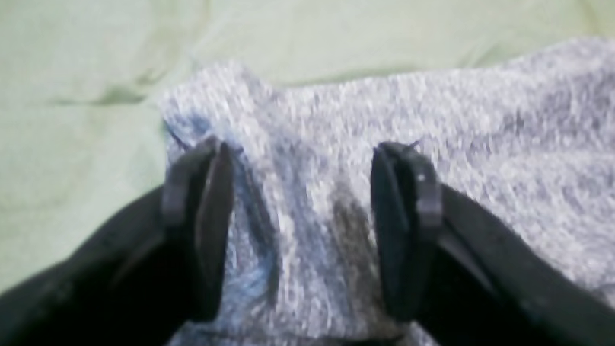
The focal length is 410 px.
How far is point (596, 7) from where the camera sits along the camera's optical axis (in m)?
0.190

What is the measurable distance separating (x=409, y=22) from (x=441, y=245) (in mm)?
135

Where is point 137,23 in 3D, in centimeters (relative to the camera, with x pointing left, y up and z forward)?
(7.2, 6.3, 17.9)

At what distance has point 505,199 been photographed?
142 millimetres

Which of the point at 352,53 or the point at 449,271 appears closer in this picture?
the point at 449,271

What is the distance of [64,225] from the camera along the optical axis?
0.480 ft

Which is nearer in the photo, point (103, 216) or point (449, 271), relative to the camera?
point (449, 271)

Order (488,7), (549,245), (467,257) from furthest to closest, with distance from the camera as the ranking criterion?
(488,7) > (549,245) > (467,257)

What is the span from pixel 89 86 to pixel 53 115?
1.8 centimetres

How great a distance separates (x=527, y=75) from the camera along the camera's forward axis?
0.158 metres

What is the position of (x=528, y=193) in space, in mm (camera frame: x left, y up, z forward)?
(-76, -7, 143)

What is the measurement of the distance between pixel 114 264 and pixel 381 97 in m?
0.111

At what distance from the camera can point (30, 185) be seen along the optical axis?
151mm

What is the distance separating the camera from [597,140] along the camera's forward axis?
15.3 centimetres

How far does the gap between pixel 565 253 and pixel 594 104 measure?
0.059 metres

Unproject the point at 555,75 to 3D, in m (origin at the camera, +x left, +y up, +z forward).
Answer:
(-0.093, 0.036, 0.157)

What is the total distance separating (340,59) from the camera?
17.6 cm

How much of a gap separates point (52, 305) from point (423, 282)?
6.6 cm

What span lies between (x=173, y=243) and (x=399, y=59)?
13.2cm

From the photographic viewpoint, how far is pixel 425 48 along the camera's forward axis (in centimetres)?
17.9

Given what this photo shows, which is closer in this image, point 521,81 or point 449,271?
point 449,271

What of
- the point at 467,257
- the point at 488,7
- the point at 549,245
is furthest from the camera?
the point at 488,7

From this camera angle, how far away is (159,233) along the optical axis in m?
0.078
